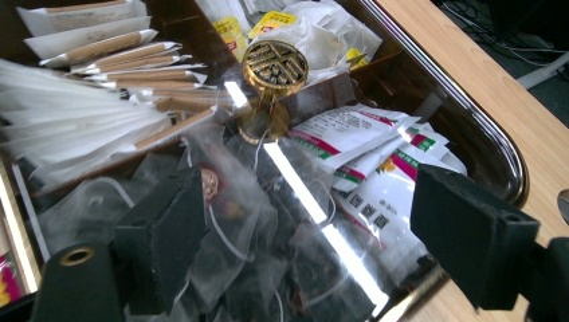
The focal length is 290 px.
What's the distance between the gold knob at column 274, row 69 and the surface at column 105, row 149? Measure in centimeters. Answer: about 8.9 centimetres
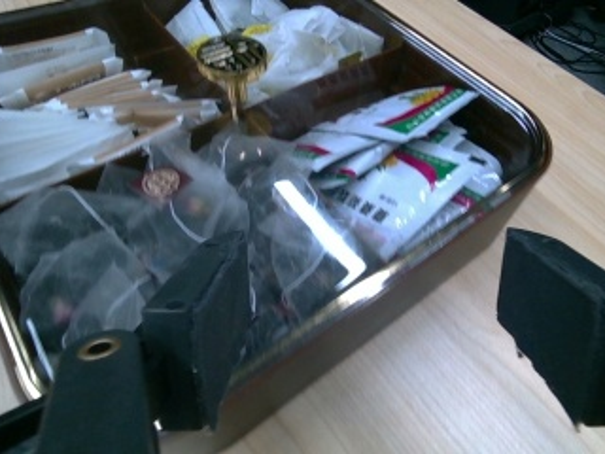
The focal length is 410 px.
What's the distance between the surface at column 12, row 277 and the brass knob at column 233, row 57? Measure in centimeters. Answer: about 12.8 centimetres
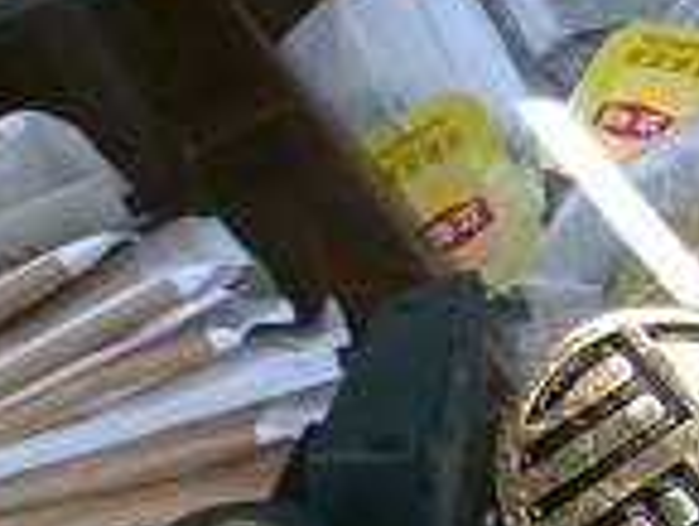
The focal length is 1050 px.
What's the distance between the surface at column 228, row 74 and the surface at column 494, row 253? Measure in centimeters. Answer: about 6.1 centimetres
